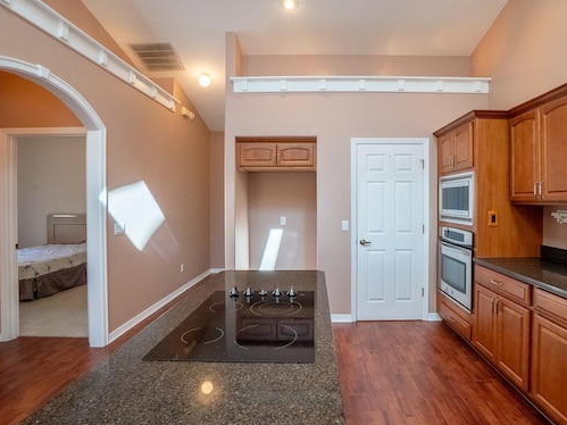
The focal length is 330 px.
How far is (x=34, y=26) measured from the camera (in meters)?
2.60

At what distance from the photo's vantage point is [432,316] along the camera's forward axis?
369cm

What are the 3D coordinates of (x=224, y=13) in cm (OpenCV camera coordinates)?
(-63, -218, 360)

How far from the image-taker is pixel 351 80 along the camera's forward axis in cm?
370

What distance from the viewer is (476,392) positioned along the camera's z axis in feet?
7.64

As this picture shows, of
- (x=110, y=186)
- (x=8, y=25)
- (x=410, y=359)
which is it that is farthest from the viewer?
(x=110, y=186)

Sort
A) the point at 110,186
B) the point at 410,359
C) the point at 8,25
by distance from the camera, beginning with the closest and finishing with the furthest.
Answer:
the point at 8,25, the point at 410,359, the point at 110,186

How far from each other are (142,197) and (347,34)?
3136mm

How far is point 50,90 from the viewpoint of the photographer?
113 inches

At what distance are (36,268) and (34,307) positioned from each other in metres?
0.56

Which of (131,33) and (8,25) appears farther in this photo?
(131,33)

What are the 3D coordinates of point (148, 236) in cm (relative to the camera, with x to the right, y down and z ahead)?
(-166, 30, 426)

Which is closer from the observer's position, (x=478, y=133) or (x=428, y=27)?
(x=478, y=133)

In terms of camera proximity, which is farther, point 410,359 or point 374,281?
point 374,281

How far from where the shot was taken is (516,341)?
2.19 metres

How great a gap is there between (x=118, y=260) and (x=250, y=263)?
1.70 m

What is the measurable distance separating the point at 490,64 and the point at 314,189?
266cm

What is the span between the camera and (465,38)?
12.1 ft

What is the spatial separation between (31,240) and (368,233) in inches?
258

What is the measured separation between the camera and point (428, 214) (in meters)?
3.62

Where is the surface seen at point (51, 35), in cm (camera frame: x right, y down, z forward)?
(-182, -141, 276)

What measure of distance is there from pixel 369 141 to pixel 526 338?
2.42 metres

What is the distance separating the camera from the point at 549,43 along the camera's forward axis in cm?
267
